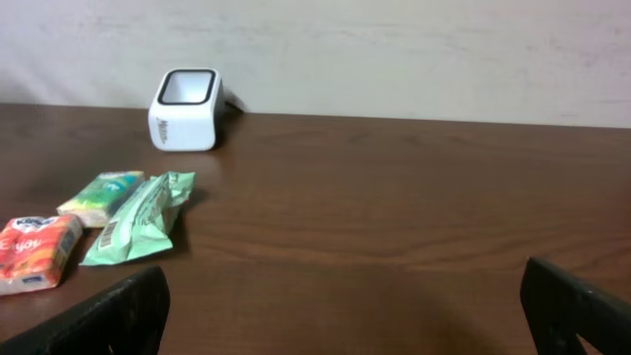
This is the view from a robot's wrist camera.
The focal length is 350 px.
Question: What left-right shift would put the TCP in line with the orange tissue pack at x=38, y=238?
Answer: 25.9 cm to the left.

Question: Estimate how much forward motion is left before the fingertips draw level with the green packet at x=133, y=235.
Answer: ~17.4 cm.

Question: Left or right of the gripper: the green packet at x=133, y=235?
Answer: Left.

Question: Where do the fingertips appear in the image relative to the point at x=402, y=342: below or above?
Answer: Above.

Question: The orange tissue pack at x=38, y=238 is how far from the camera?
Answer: ~29.6 cm.

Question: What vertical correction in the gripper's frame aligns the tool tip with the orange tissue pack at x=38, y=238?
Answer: 10.7 cm down.

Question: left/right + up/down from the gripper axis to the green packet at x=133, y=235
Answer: 17.8 cm to the left, then 10.5 cm down.

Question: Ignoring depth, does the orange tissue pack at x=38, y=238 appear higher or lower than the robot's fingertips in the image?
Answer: Higher.

